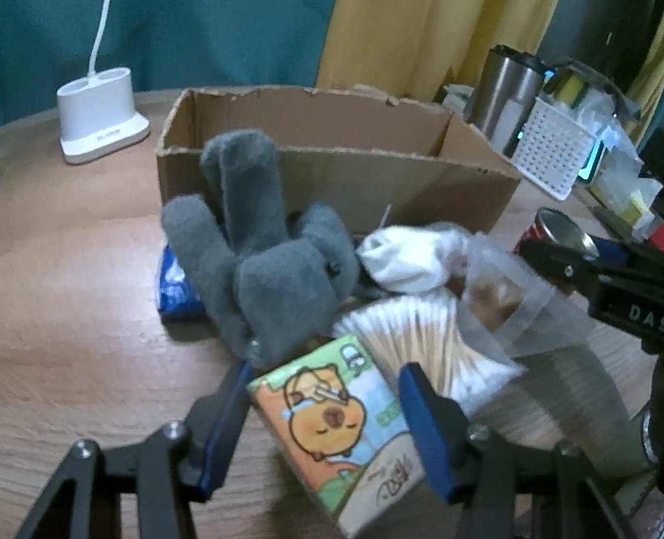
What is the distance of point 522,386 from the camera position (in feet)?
0.548

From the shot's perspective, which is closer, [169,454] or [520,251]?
[169,454]

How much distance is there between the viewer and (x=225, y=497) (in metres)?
0.105

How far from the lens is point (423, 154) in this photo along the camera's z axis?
0.314 metres

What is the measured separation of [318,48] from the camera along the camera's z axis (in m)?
0.430

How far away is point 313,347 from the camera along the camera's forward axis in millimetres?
139

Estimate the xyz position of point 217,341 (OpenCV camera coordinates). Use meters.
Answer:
(-0.059, 0.037, 0.155)

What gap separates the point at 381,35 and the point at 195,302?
501mm

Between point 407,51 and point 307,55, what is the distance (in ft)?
0.555

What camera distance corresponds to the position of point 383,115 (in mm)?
275

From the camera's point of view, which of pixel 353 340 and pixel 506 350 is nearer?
pixel 353 340

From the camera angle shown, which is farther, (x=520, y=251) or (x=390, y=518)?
(x=520, y=251)

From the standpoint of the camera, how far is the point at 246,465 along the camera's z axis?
117mm

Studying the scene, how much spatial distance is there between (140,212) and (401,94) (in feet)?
1.660

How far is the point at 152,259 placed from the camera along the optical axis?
0.598 ft

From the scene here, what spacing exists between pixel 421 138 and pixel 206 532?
1.143 feet

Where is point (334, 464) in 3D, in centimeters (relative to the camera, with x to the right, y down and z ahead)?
(0.1, 6.0, 8.7)
